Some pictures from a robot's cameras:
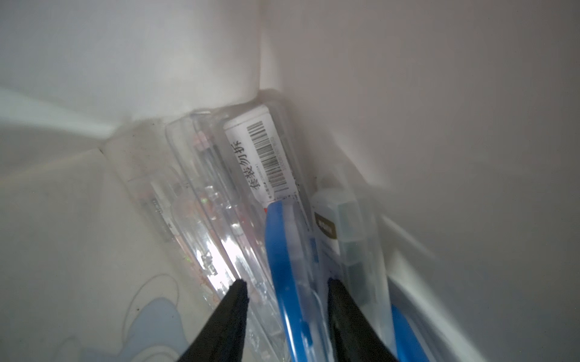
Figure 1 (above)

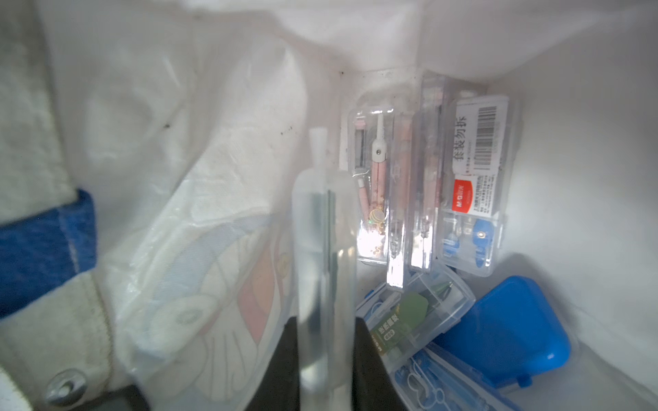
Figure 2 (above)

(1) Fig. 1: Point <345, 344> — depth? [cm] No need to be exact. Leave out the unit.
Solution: 7
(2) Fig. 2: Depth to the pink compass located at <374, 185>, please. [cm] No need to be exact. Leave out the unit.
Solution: 21
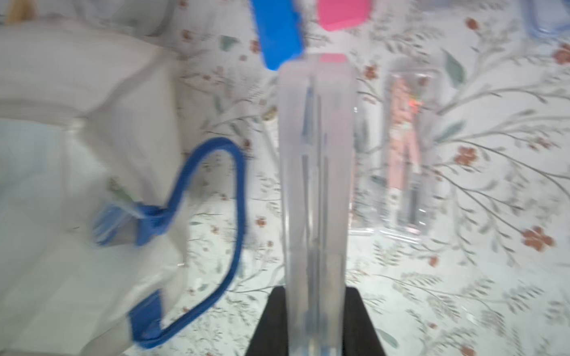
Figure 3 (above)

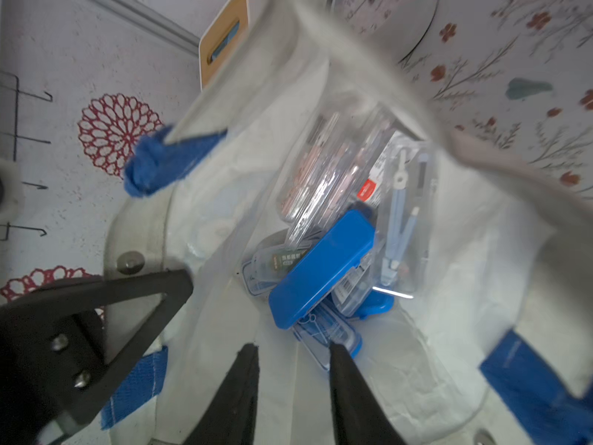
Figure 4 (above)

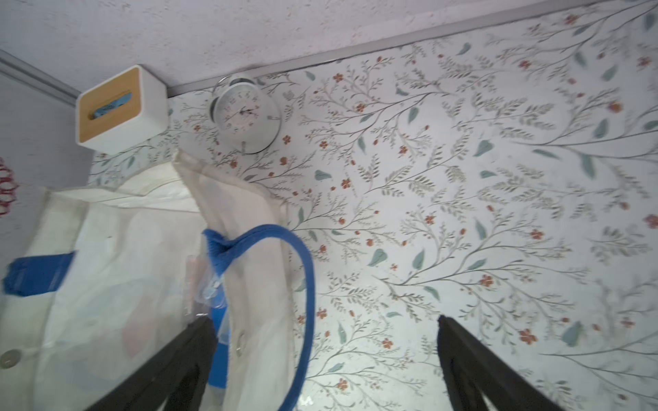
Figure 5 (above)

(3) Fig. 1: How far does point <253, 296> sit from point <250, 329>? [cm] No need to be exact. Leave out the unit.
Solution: 3
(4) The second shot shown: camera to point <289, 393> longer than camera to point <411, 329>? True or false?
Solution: False
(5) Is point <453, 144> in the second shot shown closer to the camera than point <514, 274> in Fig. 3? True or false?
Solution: True
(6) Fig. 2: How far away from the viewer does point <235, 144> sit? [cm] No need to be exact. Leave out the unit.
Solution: 10
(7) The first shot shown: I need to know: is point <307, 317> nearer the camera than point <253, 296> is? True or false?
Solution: True
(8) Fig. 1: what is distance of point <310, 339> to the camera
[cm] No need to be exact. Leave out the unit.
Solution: 8
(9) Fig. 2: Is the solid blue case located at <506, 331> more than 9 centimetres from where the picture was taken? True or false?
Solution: True
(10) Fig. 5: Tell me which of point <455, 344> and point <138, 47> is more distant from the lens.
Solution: point <138, 47>
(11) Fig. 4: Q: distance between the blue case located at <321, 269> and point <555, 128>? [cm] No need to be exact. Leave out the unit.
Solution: 24
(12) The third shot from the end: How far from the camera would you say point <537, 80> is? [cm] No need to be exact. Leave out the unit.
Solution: 17
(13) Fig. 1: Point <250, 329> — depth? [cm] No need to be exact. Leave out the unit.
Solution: 16
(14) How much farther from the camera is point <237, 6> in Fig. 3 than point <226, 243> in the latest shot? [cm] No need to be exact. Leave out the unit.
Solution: 14
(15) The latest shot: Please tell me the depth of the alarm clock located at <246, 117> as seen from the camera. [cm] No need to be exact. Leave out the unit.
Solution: 42
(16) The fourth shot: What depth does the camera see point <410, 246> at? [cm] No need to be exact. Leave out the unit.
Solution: 23
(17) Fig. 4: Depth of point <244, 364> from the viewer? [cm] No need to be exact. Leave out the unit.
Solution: 8
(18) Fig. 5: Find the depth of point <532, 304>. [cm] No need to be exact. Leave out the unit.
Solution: 31
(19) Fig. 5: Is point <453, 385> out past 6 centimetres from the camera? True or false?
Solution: True
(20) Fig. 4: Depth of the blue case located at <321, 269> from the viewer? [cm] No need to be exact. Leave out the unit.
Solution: 28
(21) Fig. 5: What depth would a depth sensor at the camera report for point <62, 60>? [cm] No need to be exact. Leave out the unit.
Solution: 49
